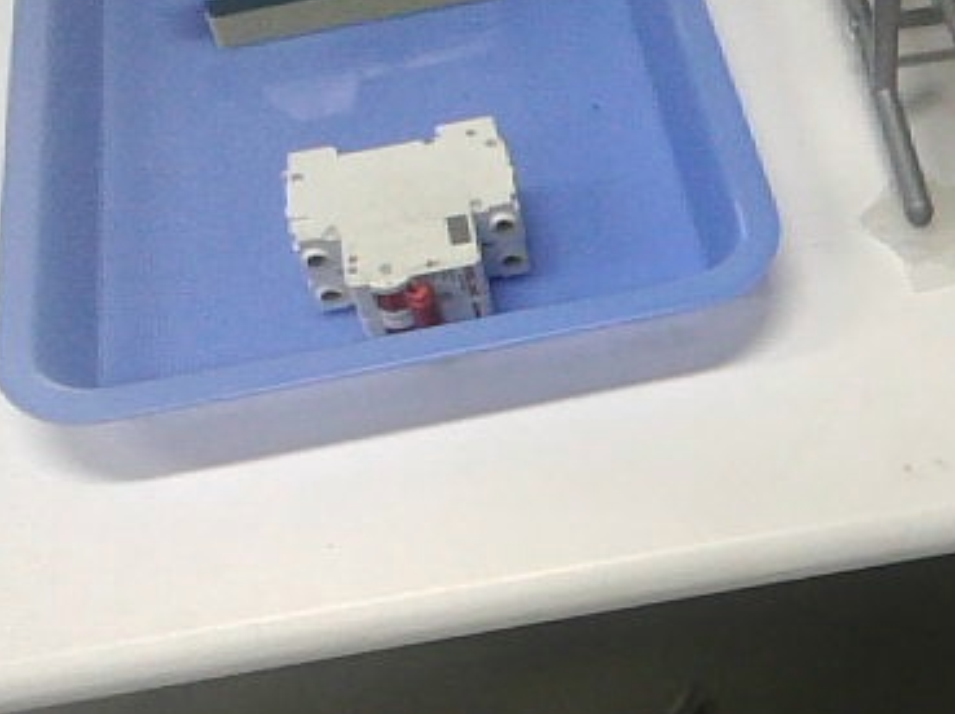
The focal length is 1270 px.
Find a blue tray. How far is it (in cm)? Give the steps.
Location: (148, 280)
Edges: (3, 192), (767, 192)
Size in pixels = 767 − 3 = 764 px
Actual size ≈ 26.5 cm
Depth = focal length × actual size / size in pixels = 1270 × 26.5 / 764 = 44.1 cm
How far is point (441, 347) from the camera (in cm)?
40.4
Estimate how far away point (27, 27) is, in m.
0.490
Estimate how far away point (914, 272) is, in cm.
45.0
